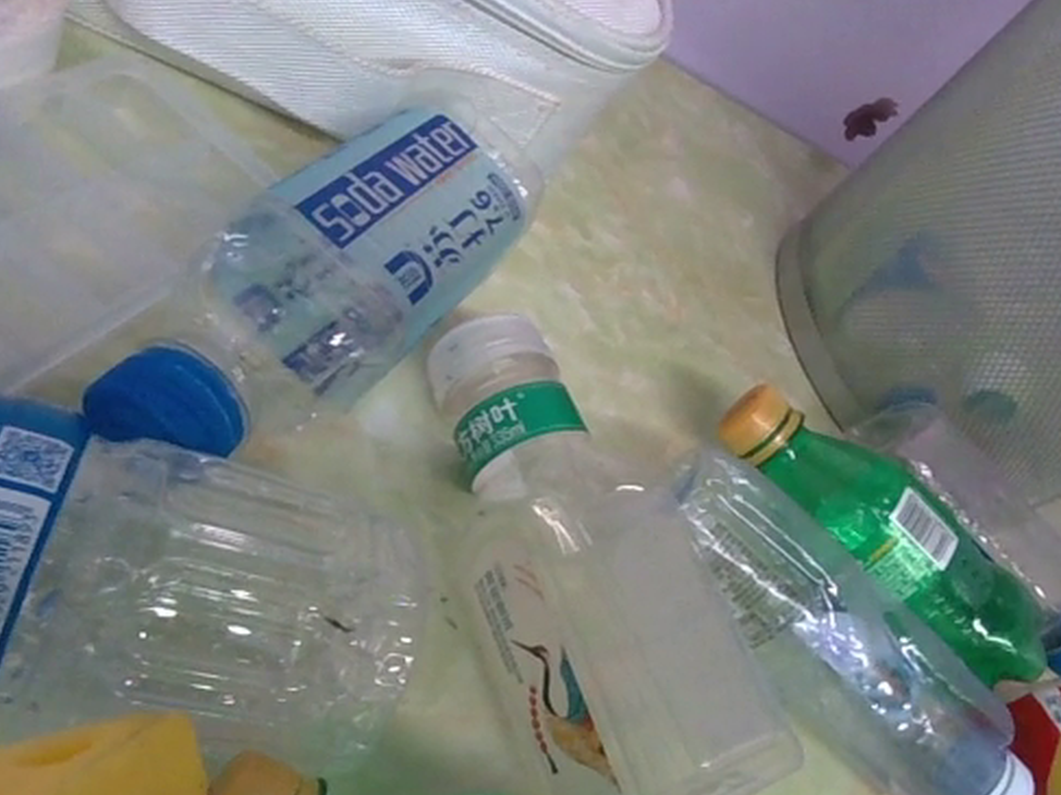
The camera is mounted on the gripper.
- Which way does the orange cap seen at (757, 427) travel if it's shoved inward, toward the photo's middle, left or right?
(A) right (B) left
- B
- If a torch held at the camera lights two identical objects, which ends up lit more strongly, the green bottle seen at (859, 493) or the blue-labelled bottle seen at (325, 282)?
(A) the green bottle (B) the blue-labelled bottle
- B
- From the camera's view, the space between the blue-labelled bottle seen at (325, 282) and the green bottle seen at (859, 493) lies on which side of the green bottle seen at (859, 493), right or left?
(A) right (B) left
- B
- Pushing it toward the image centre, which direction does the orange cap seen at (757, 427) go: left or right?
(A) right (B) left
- B
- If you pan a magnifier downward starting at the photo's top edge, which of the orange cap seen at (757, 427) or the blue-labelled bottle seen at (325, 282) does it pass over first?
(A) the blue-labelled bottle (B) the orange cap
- A
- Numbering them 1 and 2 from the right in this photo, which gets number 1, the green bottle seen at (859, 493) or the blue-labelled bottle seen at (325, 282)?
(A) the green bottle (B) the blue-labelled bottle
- A
